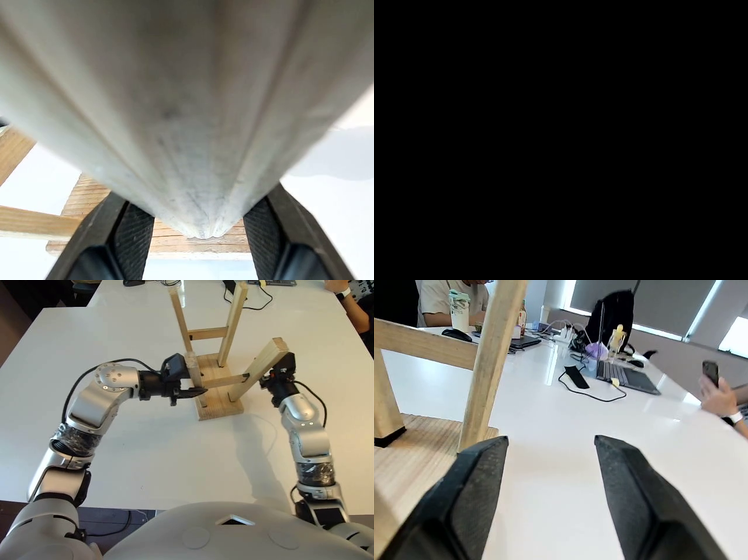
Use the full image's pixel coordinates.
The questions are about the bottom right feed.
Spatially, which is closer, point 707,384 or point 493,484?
point 493,484

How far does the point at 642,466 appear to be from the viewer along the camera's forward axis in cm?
6.6

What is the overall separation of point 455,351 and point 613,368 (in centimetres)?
75.6

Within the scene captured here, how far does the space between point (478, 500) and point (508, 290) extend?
0.13m

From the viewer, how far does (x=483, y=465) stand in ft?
0.23

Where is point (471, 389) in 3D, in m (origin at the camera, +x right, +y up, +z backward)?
(-0.073, 0.034, -0.149)

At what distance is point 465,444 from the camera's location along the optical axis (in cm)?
16.5

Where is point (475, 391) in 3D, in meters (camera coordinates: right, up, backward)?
(-0.069, 0.032, -0.148)

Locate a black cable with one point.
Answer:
(593,397)

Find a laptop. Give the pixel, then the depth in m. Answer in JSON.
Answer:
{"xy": [626, 377], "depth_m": 0.734}

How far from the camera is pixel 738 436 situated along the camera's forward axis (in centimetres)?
49.3

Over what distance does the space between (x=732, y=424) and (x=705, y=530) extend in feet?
2.43

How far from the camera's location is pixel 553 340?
1119mm

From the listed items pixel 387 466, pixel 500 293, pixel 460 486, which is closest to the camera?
pixel 460 486

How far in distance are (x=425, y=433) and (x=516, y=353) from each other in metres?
0.57

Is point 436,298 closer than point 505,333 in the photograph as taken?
No

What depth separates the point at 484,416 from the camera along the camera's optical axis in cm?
15.8

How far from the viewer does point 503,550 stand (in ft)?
0.52

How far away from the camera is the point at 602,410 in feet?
1.45
